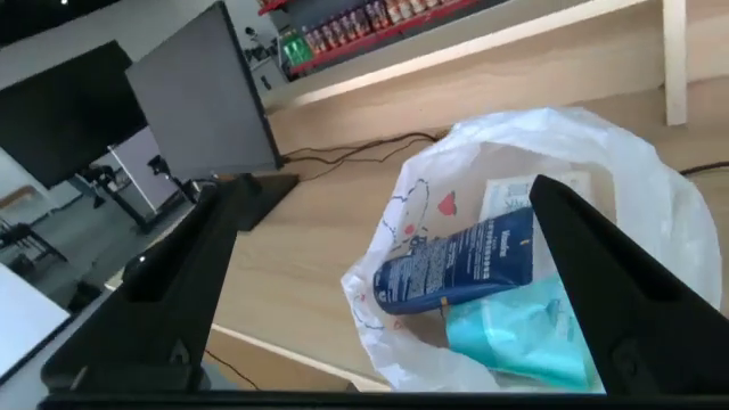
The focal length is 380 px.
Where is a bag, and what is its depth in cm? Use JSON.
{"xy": [538, 141], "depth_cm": 33.9}
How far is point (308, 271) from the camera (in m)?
0.596
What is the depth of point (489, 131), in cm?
34.5
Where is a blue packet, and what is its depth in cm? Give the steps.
Position in the image: (472, 263)
Opposite edges: (373, 293), (531, 244)
Apparent span = √((531 − 373)² + (293 − 244)²) = 165 px
Physical span ≈ 13.9 cm
Depth = focal length × physical span / apparent span = 380 × 13.9 / 165 = 32.0 cm
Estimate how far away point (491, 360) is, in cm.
27.7
